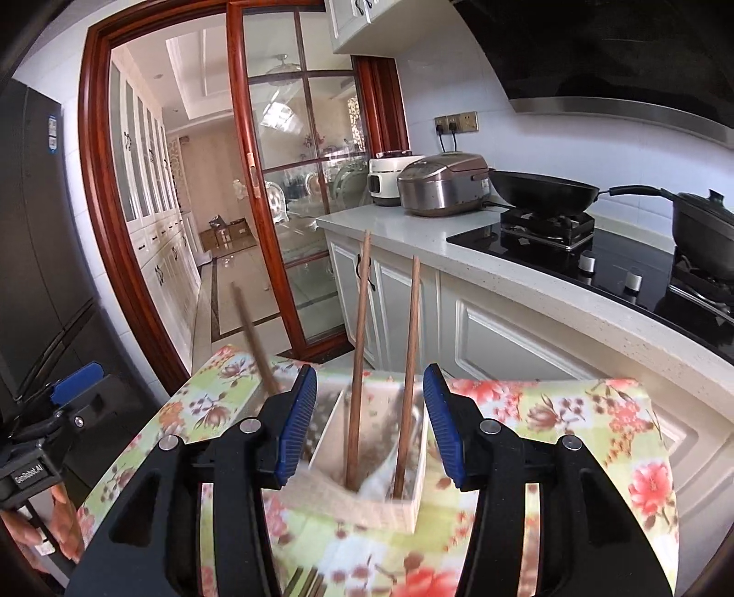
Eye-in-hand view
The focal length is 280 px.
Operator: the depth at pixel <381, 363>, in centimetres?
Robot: 124.4 cm.
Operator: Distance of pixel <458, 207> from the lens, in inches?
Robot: 35.1 in.
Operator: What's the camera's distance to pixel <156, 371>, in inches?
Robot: 43.6 in.
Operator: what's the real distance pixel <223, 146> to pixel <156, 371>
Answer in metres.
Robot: 5.032 m.
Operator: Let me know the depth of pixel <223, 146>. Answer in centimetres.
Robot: 437.7 cm.
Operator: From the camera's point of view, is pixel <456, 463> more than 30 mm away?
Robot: Yes.
